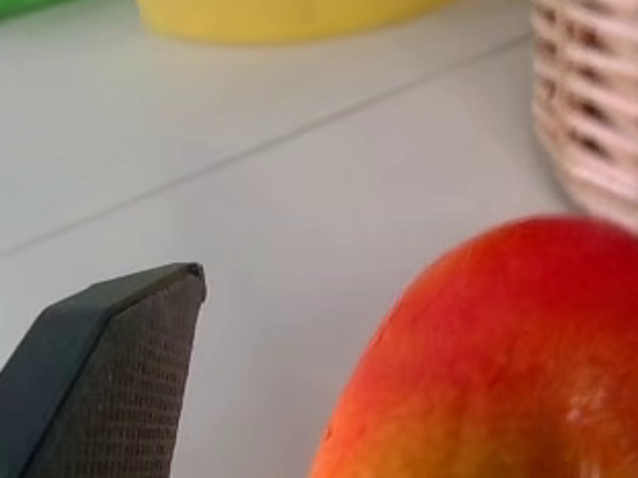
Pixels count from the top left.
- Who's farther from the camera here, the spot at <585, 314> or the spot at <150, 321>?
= spot at <585, 314>
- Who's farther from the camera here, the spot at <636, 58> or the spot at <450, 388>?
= spot at <636, 58>
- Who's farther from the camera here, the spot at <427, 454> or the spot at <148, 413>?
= spot at <427, 454>
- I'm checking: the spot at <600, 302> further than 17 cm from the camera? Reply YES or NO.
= NO
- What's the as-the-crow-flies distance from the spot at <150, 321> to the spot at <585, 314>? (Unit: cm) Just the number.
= 7.6
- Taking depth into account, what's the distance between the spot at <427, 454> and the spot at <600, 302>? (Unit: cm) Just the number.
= 4.1
